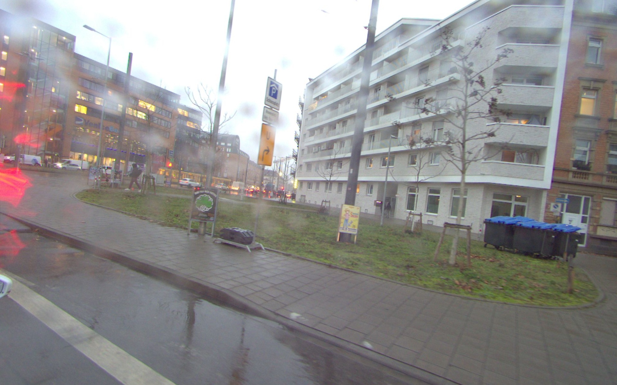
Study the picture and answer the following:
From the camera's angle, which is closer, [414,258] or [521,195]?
[414,258]

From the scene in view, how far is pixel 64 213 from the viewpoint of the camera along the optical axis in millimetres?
9167

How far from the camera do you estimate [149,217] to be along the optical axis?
33.2 feet

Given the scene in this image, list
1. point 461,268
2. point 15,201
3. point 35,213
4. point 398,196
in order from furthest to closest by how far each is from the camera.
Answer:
1. point 398,196
2. point 15,201
3. point 35,213
4. point 461,268

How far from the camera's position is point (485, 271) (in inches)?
312

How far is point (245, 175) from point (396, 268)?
163 inches

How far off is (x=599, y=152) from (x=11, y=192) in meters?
34.2

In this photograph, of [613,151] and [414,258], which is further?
[613,151]

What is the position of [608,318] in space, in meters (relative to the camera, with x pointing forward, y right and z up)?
(5.46, 5.13, -1.94)

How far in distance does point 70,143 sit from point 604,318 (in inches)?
3789

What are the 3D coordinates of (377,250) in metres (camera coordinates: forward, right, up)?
(9.72, 2.08, -1.46)

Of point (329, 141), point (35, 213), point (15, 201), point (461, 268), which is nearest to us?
point (461, 268)

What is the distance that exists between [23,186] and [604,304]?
21382 mm

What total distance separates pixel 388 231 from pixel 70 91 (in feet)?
293

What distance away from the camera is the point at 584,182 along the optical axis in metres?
22.8

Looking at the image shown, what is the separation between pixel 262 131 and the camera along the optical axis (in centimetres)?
707

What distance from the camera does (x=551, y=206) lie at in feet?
71.6

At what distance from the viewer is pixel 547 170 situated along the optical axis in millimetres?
22773

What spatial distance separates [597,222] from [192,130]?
2779 centimetres

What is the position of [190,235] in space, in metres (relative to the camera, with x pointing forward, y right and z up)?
(8.21, -3.10, -0.87)

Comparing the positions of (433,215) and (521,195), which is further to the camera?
(433,215)

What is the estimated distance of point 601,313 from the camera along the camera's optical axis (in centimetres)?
573

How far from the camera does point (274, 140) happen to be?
7469 millimetres
